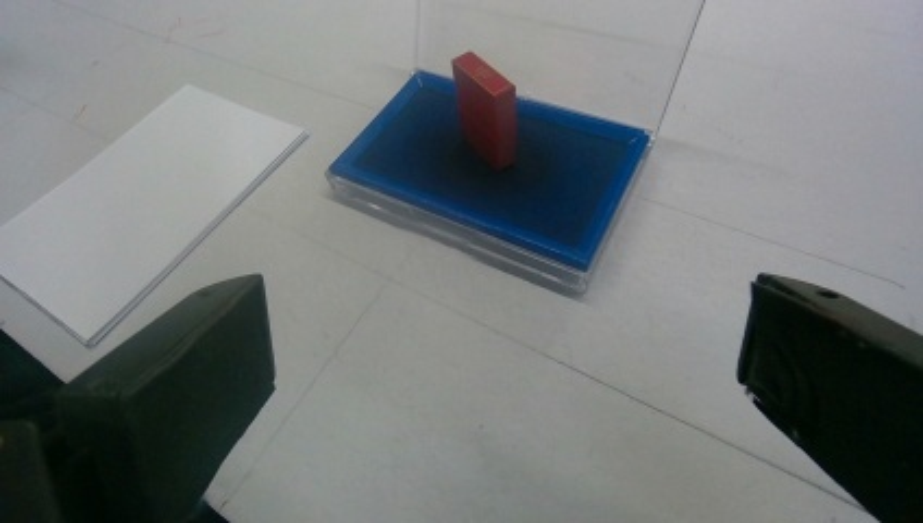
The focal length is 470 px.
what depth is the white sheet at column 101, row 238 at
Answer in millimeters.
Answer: 240 mm
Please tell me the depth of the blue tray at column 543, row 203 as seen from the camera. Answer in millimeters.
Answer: 205 mm
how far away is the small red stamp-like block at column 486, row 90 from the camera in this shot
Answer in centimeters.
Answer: 18.6 cm
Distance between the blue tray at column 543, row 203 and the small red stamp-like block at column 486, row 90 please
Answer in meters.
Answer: 0.053 m
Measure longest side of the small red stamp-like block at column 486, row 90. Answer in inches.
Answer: 1.8 in
